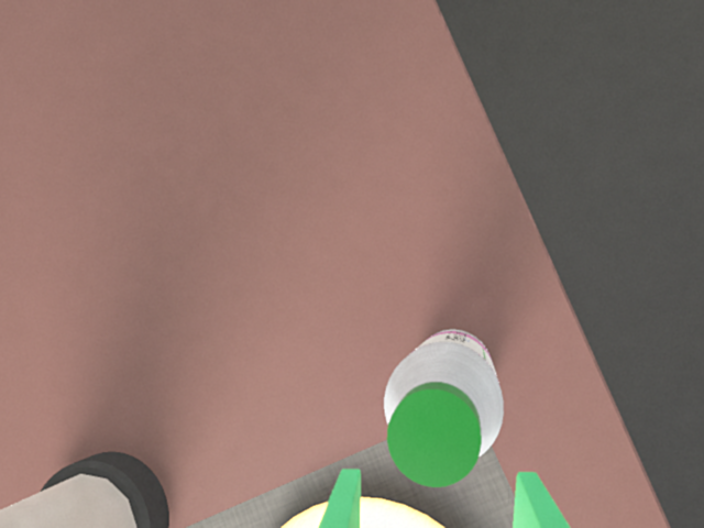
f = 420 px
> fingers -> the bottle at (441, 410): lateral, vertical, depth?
Measured from the fingertips in the gripper frame, the bottle at (441, 410) lies 0.3 cm right, 0.5 cm up and 3.3 cm forward.
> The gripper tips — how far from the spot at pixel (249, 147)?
The spot at pixel (249, 147) lies roughly 27.4 cm from the fingertips.
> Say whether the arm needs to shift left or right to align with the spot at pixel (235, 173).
In the photo, the spot at pixel (235, 173) is found to the left of the gripper.
